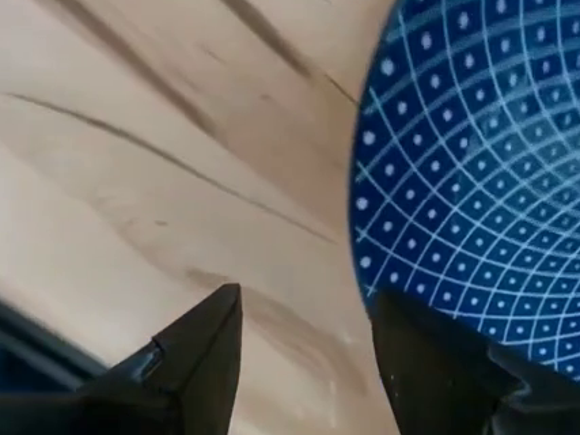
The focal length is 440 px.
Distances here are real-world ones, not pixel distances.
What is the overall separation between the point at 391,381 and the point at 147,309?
9.1cm

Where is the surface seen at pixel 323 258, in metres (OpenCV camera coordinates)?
(0.011, 0.013, 0.142)

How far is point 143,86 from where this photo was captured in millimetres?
127

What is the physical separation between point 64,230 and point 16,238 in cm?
1.8

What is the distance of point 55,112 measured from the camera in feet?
0.427

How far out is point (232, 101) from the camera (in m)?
0.127

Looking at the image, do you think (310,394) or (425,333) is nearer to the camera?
(425,333)

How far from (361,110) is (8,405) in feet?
0.334

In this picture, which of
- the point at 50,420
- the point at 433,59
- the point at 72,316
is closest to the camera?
the point at 50,420

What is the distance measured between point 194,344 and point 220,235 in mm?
74

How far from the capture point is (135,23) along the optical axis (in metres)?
0.121

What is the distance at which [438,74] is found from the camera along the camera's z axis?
116 millimetres

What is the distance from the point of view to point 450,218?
0.434 ft

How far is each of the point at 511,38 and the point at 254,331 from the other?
116 mm

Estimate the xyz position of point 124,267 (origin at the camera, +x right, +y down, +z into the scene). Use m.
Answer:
(-0.056, 0.017, 0.147)

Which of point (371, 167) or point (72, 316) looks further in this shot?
point (72, 316)

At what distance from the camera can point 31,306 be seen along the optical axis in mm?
154

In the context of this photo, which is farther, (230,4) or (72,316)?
(72,316)

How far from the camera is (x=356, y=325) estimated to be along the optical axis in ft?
0.492

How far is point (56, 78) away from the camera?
12.7 centimetres

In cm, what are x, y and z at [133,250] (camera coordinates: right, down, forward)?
(-5.2, 1.1, 14.5)

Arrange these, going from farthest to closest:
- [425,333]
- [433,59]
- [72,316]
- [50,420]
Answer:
1. [72,316]
2. [433,59]
3. [425,333]
4. [50,420]

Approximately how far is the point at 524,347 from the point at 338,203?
8.3cm
